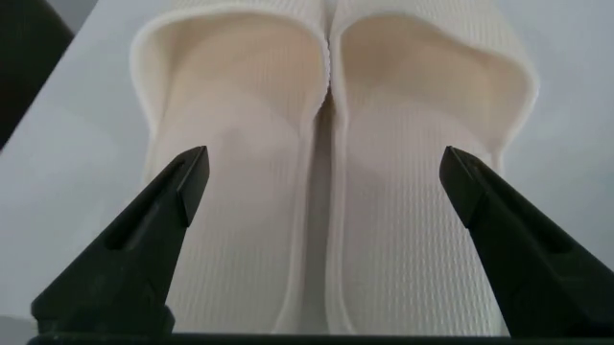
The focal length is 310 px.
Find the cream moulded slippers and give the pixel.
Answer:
(240,220)

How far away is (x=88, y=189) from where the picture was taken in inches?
8.36
